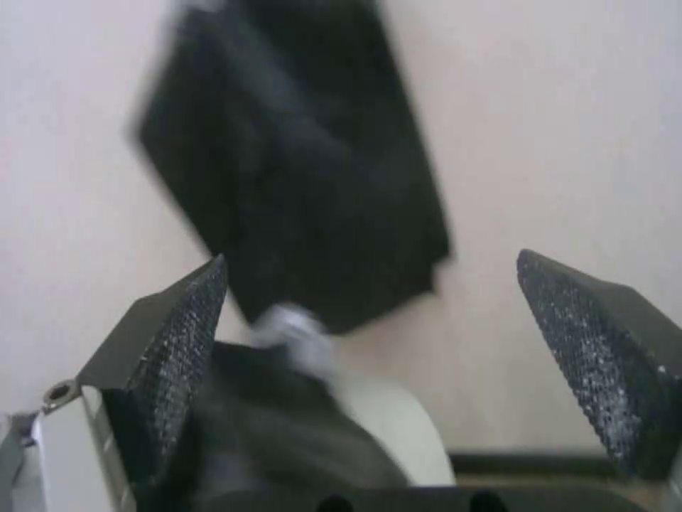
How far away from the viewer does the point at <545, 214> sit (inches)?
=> Its depth is about 15.8 inches.
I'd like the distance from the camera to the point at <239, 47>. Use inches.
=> Close to 13.9 inches.
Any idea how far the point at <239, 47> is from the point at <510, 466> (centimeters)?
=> 71.0 centimeters or so.
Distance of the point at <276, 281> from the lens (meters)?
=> 0.471 meters, roughly.
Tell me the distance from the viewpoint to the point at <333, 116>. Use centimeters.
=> It's 37.1 centimeters away.
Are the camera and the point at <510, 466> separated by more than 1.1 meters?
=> nope
